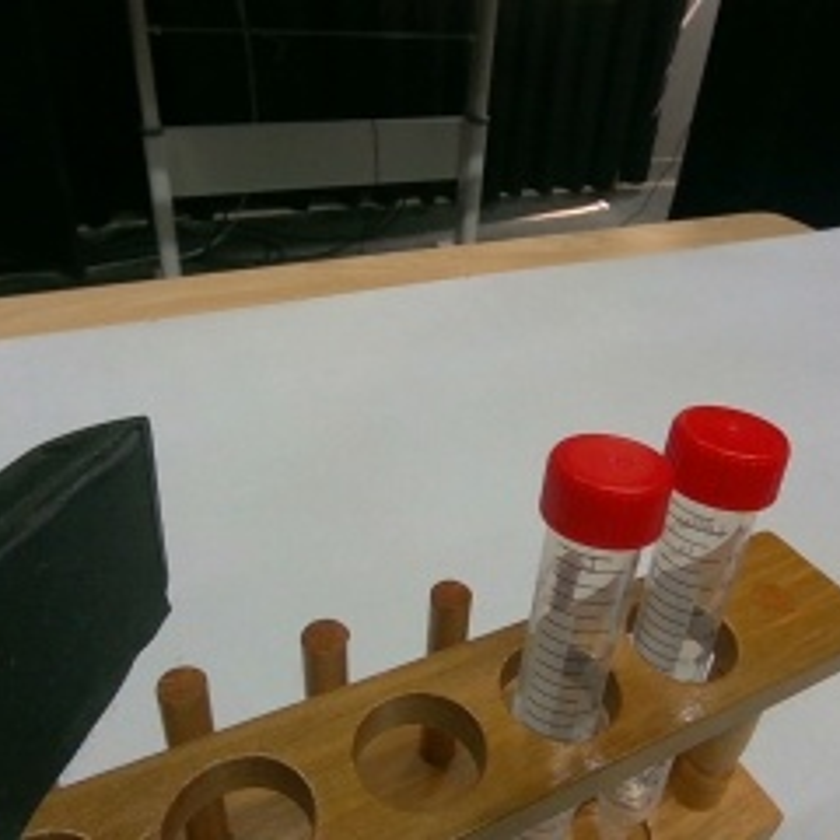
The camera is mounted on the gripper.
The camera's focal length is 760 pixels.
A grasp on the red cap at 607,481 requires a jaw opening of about 0.019 meters.
